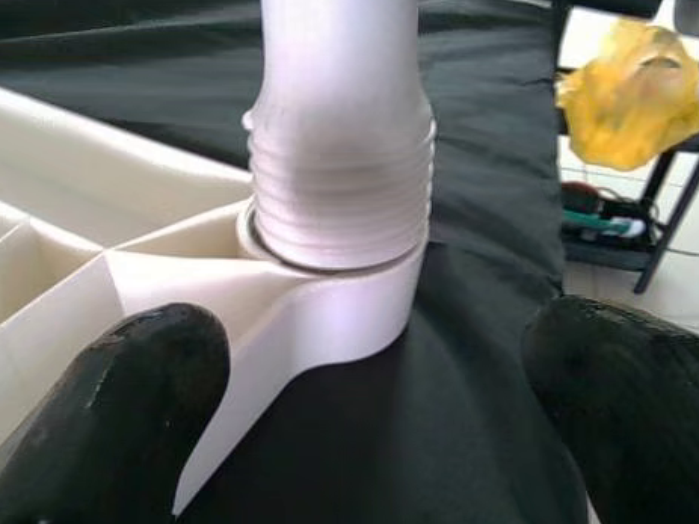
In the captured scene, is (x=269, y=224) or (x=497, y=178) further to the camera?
(x=497, y=178)

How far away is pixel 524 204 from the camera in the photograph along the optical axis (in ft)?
1.025

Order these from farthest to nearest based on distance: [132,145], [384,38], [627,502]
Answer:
[132,145] > [384,38] > [627,502]

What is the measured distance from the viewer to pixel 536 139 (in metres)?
0.381

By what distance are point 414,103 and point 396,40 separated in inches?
0.75

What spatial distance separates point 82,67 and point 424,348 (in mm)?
328

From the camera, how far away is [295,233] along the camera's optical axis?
0.178m

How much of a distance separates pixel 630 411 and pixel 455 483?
0.370 feet

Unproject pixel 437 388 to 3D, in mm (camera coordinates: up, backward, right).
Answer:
(-42, -204, 29)

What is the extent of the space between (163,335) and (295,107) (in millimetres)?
98

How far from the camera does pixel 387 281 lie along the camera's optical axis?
188 mm

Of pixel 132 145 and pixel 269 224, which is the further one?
pixel 132 145

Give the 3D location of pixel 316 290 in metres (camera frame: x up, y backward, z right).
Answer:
(-0.009, -0.181, -0.010)

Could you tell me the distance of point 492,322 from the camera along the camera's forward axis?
0.231 meters

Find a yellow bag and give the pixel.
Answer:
(631, 94)

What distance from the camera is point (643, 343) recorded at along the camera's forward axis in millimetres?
76

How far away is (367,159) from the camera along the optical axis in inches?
6.61

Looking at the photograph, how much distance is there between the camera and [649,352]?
0.244 feet
